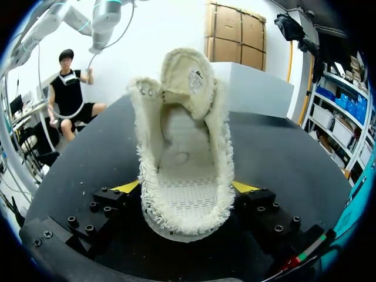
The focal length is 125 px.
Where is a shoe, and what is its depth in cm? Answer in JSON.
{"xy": [185, 147], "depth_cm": 13.8}
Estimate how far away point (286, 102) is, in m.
0.331
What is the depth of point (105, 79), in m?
1.241
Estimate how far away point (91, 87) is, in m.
1.252
